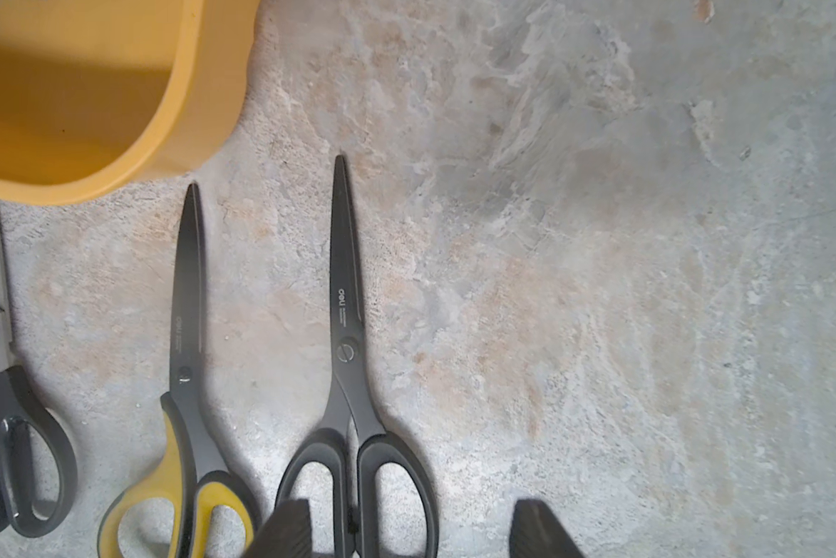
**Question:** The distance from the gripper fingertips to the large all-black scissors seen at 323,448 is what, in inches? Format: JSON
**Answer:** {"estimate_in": 4.8}

